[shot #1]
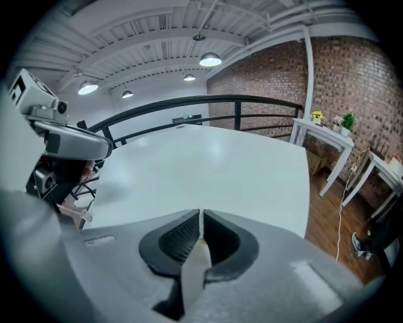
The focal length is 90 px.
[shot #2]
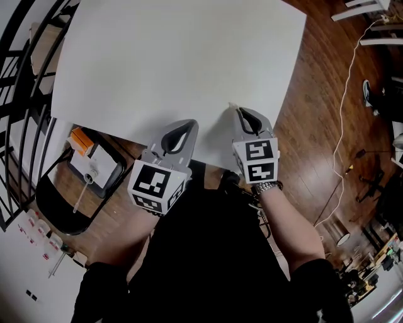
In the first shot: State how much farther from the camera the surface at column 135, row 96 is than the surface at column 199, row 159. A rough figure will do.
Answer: approximately 353 centimeters
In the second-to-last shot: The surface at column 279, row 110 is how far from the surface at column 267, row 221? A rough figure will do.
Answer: approximately 275 centimeters
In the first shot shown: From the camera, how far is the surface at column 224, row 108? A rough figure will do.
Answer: approximately 413 centimeters
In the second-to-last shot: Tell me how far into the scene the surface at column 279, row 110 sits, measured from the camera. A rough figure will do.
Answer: approximately 173 centimeters
